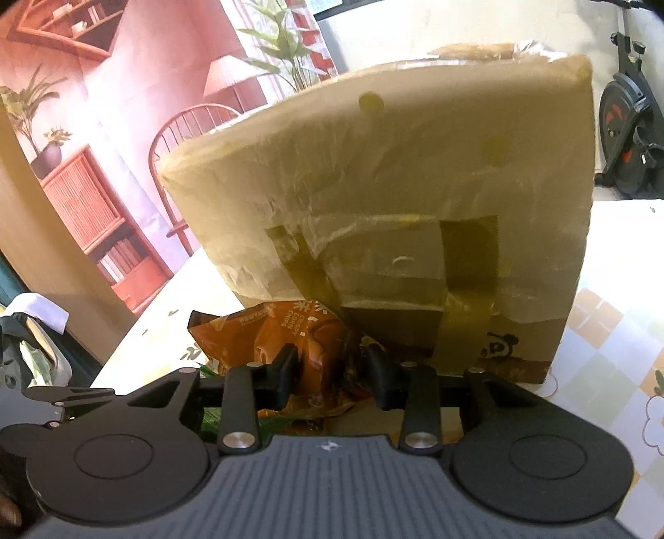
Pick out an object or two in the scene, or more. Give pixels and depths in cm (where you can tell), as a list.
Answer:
- orange corn chips bag [307,340]
- taped cardboard box [394,199]: 14.4 cm

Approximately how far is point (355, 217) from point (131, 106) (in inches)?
40.22

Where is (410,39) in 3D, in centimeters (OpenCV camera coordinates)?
(38.3, -110.5, 110.9)

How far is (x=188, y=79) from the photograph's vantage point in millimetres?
835

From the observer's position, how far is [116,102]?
71.0cm

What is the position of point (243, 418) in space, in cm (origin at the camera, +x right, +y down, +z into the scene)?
(-2.0, 3.4, 6.4)

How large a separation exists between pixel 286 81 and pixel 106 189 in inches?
31.13

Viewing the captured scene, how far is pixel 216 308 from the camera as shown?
0.424 metres

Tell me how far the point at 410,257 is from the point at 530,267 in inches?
2.60

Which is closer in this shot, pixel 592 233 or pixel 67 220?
pixel 592 233

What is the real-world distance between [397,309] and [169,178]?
7.66 inches

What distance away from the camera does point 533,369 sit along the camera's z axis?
186mm

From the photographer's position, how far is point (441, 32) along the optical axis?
40.68 inches

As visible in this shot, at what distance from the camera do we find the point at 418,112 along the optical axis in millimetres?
108

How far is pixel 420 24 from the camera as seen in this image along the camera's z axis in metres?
1.039

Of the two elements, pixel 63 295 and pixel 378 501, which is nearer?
pixel 378 501

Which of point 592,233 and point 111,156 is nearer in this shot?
point 592,233

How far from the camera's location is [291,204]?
0.578 ft
